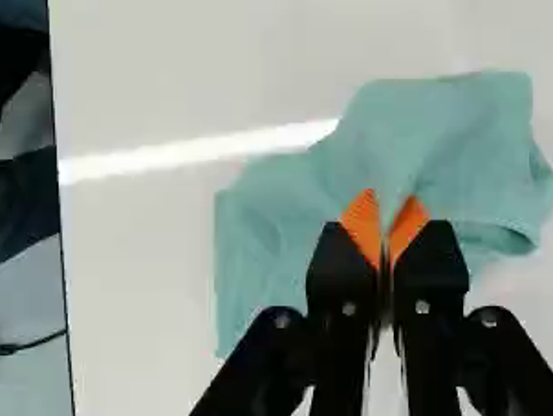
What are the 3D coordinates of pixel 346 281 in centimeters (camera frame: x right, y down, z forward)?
(2.1, 2.1, 13.3)

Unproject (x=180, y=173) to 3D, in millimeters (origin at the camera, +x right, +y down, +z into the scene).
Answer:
(-68, -27, 344)

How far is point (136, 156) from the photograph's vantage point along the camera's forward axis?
35.0cm

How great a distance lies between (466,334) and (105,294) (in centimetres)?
28.5

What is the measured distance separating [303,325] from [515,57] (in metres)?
0.28

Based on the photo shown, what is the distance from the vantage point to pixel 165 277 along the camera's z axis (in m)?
0.34

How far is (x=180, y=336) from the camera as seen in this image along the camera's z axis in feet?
1.12

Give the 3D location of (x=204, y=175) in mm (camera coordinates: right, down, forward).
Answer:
(-51, -25, 340)

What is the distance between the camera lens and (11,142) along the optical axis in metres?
1.26

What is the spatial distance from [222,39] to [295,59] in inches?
2.32

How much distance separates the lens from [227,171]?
0.34 metres

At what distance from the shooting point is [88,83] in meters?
0.36

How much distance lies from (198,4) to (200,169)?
0.13 meters

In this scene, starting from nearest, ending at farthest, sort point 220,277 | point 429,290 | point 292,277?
point 429,290
point 292,277
point 220,277

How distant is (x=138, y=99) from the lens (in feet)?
1.15

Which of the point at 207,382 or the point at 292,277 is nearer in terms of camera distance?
the point at 292,277

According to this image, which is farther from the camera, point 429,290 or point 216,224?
point 216,224

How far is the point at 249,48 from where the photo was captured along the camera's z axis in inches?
13.24

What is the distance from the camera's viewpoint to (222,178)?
1.108 ft

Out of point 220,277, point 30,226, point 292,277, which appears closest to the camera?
point 292,277

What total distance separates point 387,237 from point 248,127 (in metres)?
0.20

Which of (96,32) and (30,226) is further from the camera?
(30,226)

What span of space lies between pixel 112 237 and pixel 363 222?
9.44 inches
